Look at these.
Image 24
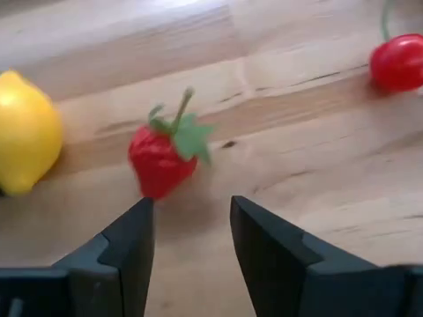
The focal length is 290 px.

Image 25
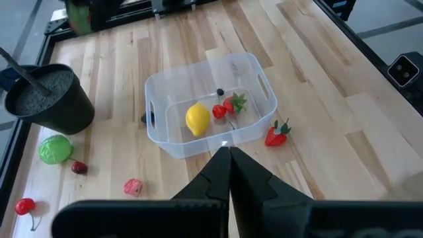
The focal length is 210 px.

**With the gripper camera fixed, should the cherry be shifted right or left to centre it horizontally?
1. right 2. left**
1. right

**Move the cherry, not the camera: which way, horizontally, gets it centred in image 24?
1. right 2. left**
2. left

